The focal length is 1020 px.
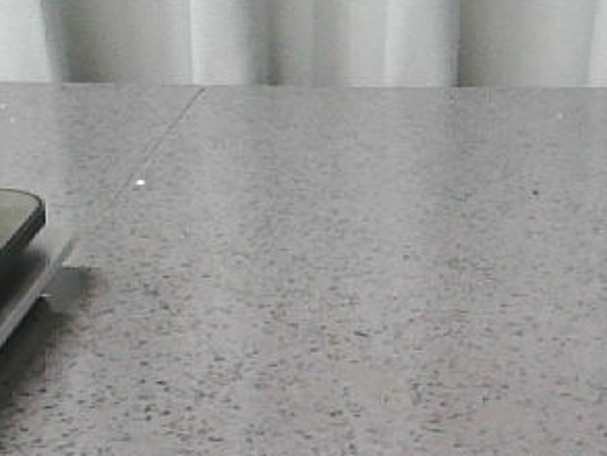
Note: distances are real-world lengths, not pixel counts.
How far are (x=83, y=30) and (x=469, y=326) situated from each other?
0.462 metres

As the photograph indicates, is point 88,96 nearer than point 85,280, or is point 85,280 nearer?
point 85,280

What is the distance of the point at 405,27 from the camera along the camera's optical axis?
701 mm

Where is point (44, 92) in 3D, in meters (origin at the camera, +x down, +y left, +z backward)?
(-0.090, 0.172, -0.700)

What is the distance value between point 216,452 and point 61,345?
89mm

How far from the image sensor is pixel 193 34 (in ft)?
2.337

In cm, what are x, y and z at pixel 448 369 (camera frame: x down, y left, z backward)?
(4.8, -4.9, -33.9)

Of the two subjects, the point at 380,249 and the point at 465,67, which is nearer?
the point at 380,249

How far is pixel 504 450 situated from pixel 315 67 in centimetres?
47.5

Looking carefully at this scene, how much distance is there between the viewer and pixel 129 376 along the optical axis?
0.336m

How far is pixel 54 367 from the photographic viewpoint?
0.342 meters

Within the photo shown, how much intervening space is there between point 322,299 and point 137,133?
24.9 cm

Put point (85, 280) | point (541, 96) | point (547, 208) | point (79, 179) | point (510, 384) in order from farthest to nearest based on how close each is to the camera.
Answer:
1. point (541, 96)
2. point (79, 179)
3. point (547, 208)
4. point (85, 280)
5. point (510, 384)

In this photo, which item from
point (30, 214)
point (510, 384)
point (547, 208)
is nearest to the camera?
point (510, 384)

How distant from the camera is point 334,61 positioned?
2.389 feet

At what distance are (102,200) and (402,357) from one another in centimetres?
21.0

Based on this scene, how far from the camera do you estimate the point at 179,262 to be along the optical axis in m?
0.426

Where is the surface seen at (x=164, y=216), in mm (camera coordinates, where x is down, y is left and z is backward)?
(-5, 64, -478)

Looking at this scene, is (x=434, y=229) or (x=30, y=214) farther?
(x=434, y=229)

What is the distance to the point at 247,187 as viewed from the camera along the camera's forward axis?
1.689 ft

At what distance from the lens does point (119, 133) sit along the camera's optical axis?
604mm

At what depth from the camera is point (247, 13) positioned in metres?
0.708

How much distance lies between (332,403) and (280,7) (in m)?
0.450
